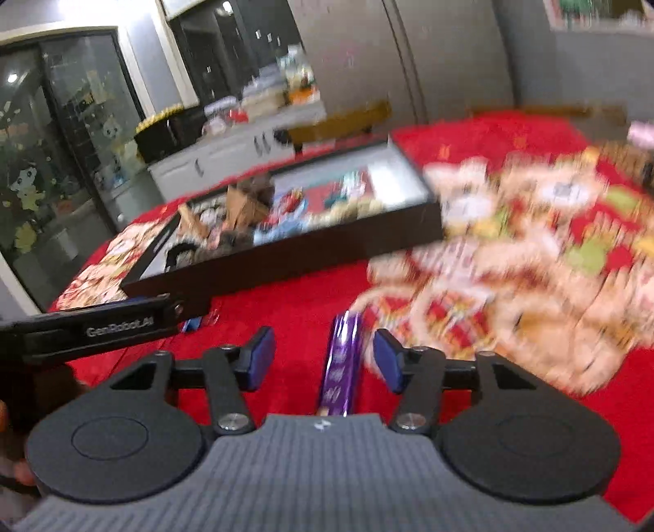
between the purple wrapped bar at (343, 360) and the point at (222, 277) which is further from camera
point at (222, 277)
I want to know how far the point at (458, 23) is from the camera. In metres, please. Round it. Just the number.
0.95
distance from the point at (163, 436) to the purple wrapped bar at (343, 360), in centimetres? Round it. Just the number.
12
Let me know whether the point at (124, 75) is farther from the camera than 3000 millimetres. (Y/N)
N
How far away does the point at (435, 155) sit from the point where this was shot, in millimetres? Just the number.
382
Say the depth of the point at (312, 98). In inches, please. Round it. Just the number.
66
